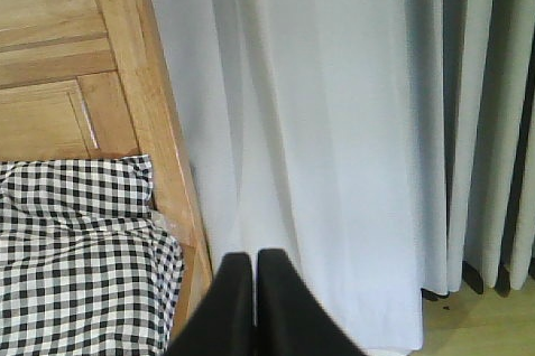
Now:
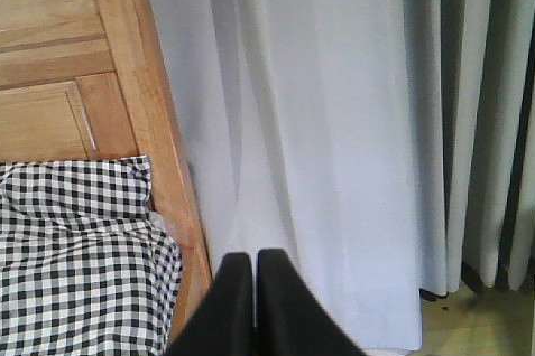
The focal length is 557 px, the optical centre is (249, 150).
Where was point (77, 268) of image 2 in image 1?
[79, 267]
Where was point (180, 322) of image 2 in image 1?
[180, 322]
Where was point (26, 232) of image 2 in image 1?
[27, 231]
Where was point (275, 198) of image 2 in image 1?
[276, 198]
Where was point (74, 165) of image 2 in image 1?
[76, 164]
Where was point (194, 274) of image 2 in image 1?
[195, 273]
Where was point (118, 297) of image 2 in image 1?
[119, 296]
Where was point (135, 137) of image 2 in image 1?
[136, 136]
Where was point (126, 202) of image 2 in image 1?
[127, 201]
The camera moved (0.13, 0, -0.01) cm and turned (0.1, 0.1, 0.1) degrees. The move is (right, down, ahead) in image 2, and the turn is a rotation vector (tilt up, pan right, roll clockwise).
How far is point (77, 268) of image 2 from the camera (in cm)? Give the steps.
Same point in image 1: (79, 267)
Lens distortion: small
With the camera's turn undone = (79, 267) rotated by (-0.1, -0.1, -0.1) degrees = (78, 268)
Shift in x = 78 − 77 = 1 px, too small to triangulate
Depth by eye ≈ 75.2 cm
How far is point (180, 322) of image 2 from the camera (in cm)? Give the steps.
Same point in image 1: (180, 322)
Lens distortion: small
With the camera's turn undone = (180, 322) rotated by (-0.1, -0.1, -0.1) degrees = (179, 323)
Shift in x = 179 − 180 = -1 px, too small to triangulate
Depth by eye ≈ 83.5 cm
